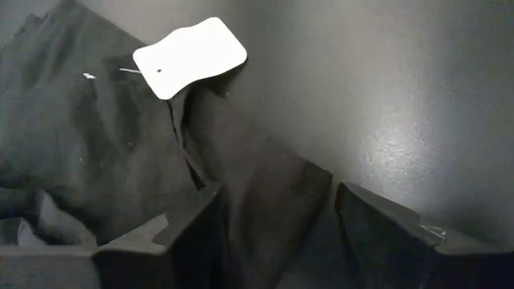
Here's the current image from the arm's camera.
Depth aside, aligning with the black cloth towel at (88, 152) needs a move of 9.2 cm left and 1.0 cm up.
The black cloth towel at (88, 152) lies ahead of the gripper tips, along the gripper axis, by 1.8 cm.
